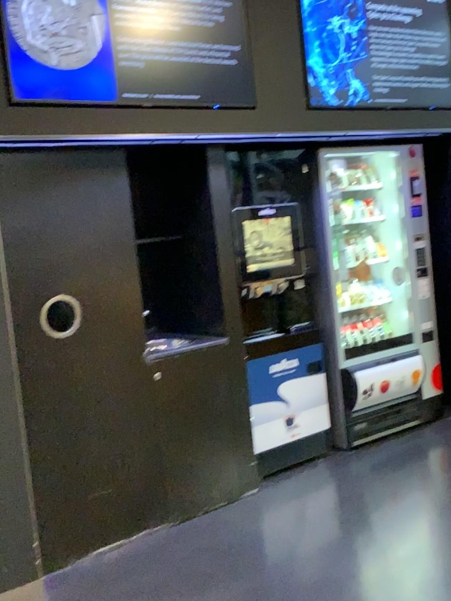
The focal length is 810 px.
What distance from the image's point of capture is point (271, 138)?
411cm

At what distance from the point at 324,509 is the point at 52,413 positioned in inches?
55.6

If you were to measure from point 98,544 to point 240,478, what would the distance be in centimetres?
86

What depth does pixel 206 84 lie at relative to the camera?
3859 mm

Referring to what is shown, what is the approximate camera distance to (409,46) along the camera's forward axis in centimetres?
472

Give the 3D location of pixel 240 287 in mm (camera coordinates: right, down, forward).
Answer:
(81, -70, 4317)

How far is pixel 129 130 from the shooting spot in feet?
11.8

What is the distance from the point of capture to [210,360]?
13.6ft

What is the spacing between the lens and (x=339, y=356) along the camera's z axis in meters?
4.92

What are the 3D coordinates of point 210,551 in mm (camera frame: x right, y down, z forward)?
(-68, 1117, 3669)

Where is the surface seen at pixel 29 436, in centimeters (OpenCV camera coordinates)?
(-84, 59, 357)

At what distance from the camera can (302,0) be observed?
4211 millimetres

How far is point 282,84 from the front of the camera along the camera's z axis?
412 centimetres

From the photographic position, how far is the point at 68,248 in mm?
3668

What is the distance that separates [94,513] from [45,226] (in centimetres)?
132
